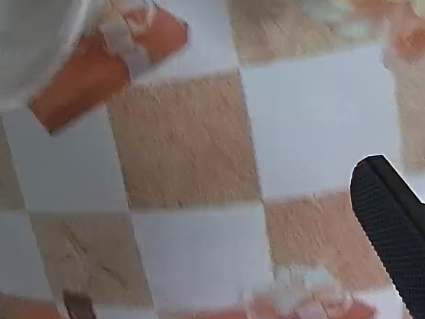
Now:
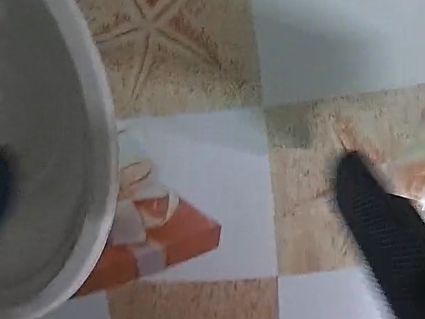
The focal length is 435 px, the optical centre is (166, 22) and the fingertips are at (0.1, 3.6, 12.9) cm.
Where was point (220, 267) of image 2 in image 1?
[192, 64]
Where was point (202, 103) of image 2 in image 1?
out of view
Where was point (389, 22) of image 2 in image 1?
out of view
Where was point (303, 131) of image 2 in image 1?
out of view
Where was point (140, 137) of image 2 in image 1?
out of view
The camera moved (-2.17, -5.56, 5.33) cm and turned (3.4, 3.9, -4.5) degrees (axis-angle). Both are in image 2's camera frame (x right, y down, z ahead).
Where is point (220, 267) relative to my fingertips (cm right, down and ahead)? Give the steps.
In image 1: (192, 64)
Lens distortion: too large to triangulate
Estimated depth ≈ 13.2 cm
Right of the camera ≈ 1.9 cm
Down from the camera ≈ 8.4 cm
From the fingertips = (right, down, depth) - fingertips = (1.9, 8.4, 13.2) - (0.1, 3.6, 12.9) = (1.8, 4.8, 0.3) cm
Would closing now pinch that exact spot? no
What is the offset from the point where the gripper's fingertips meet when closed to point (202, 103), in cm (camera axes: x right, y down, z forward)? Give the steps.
In image 1: out of view, so can't triangulate
Estimated depth ≈ 13.7 cm
Right of the camera = (x - centre x) × depth / focal length = (202 - 166) × 13.7 / 435 = 1.1 cm
Down from the camera = (y - centre y) × depth / focal length = (103 - 22) × 13.7 / 435 = 2.6 cm
From the fingertips = (right, down, depth) - fingertips = (1.1, 2.6, 13.7) - (0.1, 3.6, 12.9) = (1.0, -1.0, 0.8) cm
Would closing now pinch that exact spot? maybe
